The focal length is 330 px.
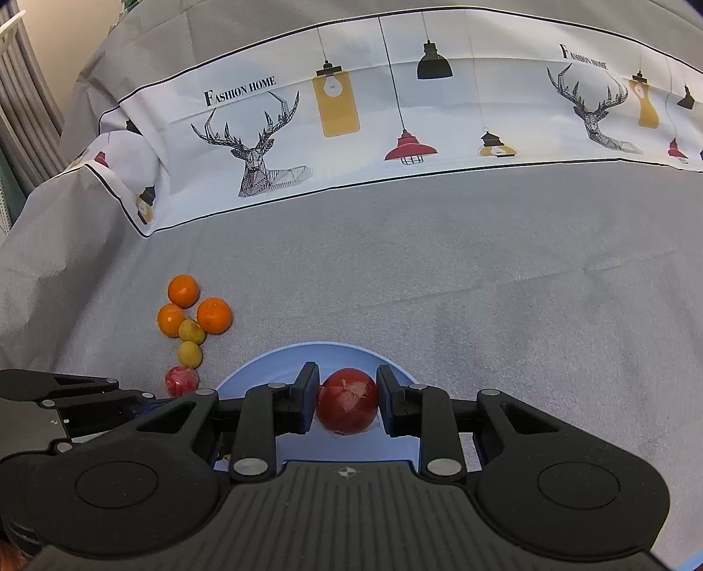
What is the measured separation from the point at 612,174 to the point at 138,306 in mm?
723

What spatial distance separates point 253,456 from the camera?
6.1cm

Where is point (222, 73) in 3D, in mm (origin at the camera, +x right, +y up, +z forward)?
(-217, 381, 442)

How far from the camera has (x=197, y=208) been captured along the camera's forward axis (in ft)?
1.635

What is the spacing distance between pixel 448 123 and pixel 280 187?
292 mm

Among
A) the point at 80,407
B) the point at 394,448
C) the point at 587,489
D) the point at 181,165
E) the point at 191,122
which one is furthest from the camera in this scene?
the point at 181,165

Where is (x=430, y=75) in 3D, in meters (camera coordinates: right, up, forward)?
(0.131, 0.352, 0.430)

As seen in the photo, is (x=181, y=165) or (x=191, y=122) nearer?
(x=191, y=122)

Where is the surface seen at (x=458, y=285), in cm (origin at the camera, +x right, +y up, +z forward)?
(10.6, 0.9, 30.4)

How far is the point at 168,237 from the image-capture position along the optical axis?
468 millimetres

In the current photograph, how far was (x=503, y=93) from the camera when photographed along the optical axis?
0.429m

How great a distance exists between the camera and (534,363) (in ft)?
0.771

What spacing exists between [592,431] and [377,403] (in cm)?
19.3

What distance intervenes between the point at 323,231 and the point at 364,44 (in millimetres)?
325

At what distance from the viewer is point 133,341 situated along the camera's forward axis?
1.118ft

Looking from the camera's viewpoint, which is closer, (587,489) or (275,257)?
(587,489)

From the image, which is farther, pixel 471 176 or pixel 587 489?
pixel 471 176

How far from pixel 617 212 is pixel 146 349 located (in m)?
0.618

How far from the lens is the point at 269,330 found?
0.319m

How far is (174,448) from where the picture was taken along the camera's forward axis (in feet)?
0.189

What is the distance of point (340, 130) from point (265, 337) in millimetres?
367

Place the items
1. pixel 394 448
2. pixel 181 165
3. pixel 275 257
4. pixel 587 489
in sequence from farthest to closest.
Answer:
pixel 181 165
pixel 275 257
pixel 394 448
pixel 587 489

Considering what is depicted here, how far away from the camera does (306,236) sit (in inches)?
15.60
